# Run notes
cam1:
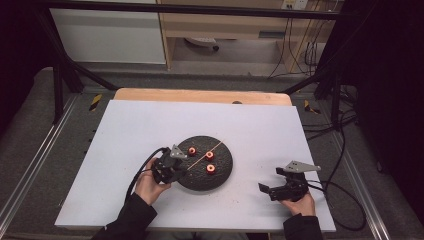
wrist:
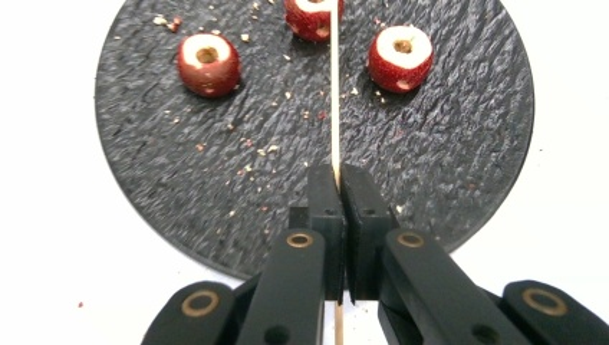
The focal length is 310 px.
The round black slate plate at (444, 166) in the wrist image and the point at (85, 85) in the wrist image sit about 7.6in from each other.
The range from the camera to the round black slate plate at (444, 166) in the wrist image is 5.6in.
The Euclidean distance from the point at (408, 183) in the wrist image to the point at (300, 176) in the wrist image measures 1.9in.
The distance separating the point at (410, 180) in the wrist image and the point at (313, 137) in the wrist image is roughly 1.9in.
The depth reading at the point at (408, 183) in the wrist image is 5.6in.
